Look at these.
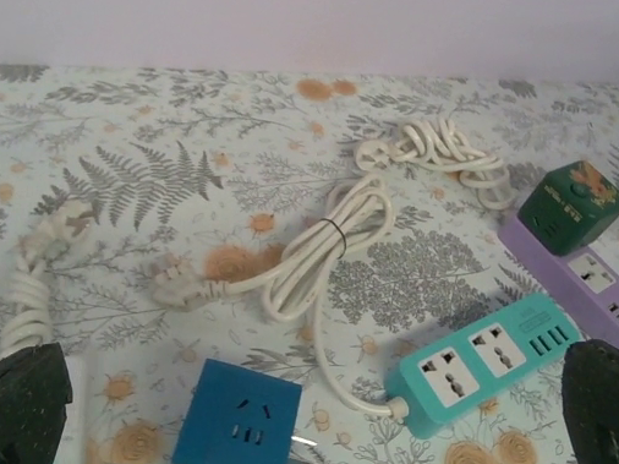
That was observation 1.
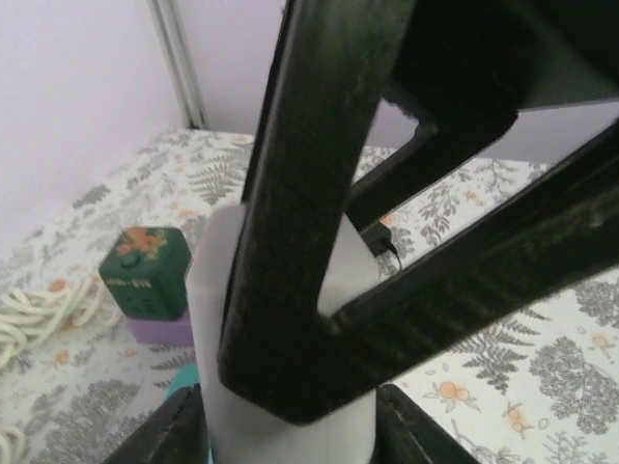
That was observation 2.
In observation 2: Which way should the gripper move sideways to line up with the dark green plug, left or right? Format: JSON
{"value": "left"}

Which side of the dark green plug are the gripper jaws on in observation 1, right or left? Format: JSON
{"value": "left"}

